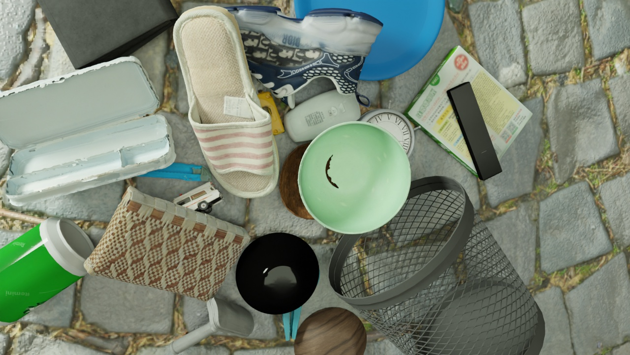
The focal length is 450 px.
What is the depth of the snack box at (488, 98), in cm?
70.5
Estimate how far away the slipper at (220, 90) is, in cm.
57.9
